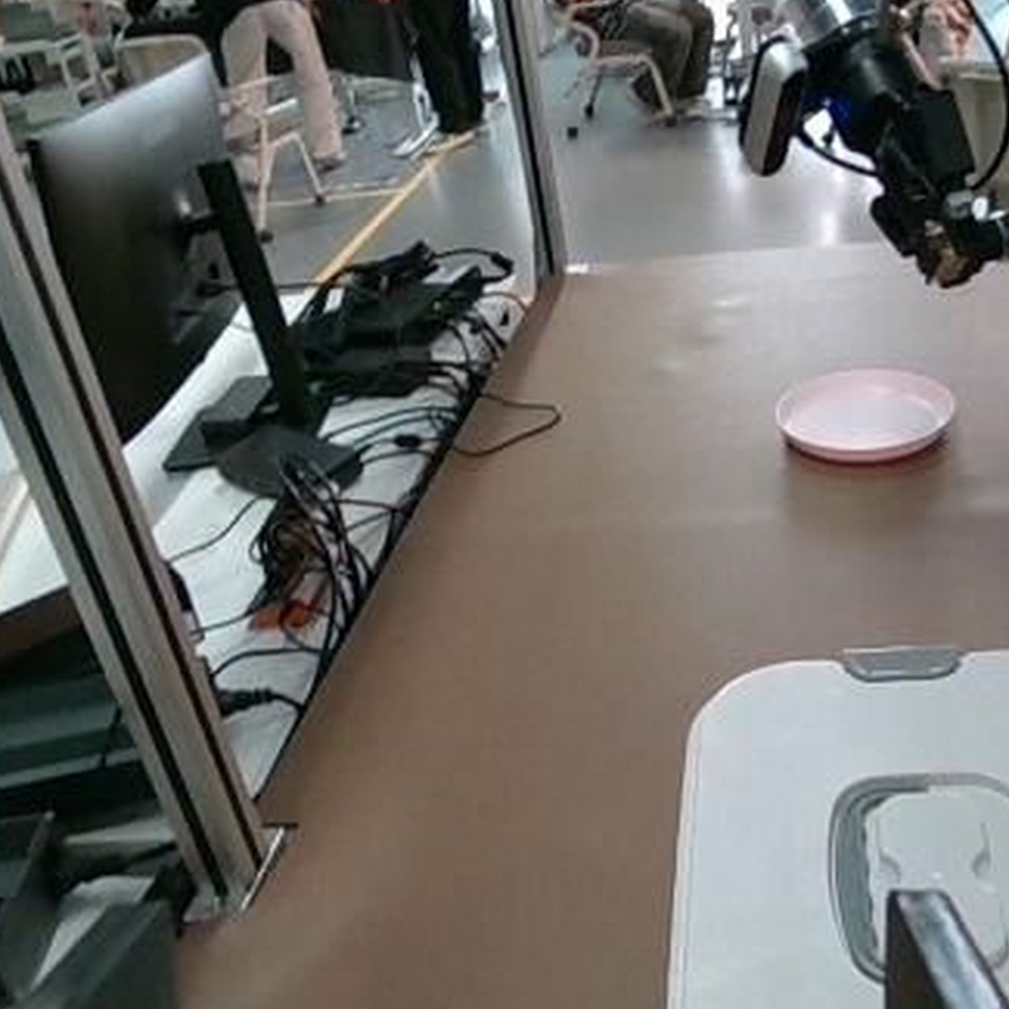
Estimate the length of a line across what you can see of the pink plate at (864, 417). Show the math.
Actual size ≈ 17.8 cm
Opposite edges: (777, 417), (954, 417)
Size in pixels = 954 - 777 = 177 px
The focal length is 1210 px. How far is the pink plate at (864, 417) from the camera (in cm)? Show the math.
Depth = focal length · actual size / size in pixels = 1210 · 17.8 / 177 = 121.7 cm
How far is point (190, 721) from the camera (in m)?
0.726
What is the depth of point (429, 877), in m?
0.791
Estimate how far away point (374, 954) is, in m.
0.741
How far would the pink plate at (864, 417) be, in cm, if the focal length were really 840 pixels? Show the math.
Depth = focal length · actual size / size in pixels = 840 · 17.8 / 177 = 84.5 cm
